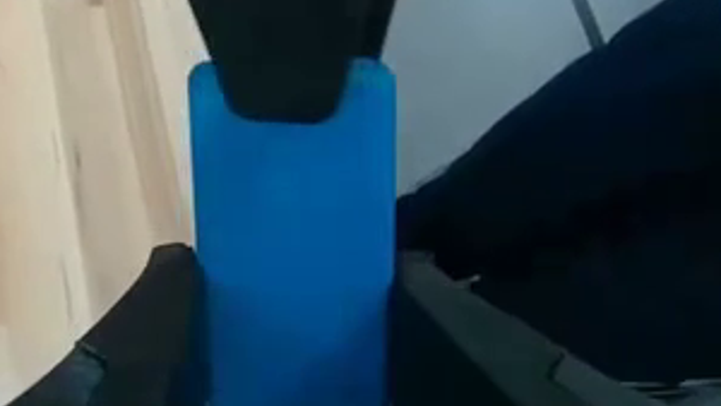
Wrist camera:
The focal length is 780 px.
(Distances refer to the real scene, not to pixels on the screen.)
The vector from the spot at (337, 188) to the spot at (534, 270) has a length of 63 cm.
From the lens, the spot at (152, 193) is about 47 cm away.
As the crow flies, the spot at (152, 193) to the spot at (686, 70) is 41 cm.
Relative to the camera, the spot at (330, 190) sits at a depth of 9 cm.
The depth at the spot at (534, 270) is 71 cm.
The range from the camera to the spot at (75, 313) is 42 cm.
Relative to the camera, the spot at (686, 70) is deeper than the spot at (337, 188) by 53 cm.
